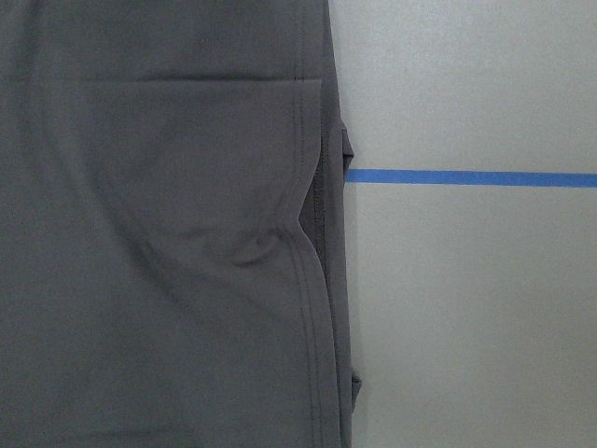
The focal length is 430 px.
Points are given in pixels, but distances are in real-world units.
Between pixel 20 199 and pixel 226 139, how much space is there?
0.16m

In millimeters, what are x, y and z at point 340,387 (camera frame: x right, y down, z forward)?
(30, 122, 318)

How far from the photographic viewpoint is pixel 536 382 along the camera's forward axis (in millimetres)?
315

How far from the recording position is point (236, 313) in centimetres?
32.1

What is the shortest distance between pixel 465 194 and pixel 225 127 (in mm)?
185

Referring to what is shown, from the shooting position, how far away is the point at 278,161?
0.32m

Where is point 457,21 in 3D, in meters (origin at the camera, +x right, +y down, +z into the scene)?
(0.116, -0.147, 0.316)

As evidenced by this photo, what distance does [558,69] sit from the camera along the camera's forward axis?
314mm

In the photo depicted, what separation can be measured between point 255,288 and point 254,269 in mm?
15

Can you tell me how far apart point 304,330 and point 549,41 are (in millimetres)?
279

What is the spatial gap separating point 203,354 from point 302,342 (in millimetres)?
74

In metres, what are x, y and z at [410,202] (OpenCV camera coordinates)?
(0.082, -0.015, 0.317)

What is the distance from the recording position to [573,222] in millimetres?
314

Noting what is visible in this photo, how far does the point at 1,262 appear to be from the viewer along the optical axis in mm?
328

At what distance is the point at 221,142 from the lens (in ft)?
1.06

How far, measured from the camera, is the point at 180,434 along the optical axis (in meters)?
0.32

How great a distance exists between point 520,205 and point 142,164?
0.923 ft

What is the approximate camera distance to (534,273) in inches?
12.40
